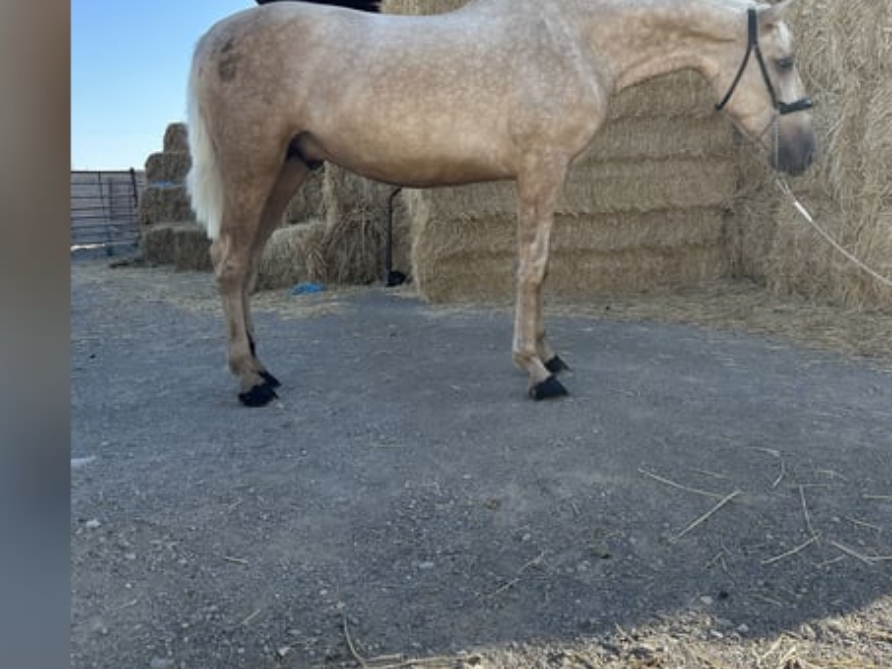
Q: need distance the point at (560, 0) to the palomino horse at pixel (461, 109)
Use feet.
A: 2 feet.
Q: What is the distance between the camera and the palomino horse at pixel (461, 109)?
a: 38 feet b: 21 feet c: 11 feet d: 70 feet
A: c
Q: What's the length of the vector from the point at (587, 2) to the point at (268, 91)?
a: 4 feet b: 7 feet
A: a
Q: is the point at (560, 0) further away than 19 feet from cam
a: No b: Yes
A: a
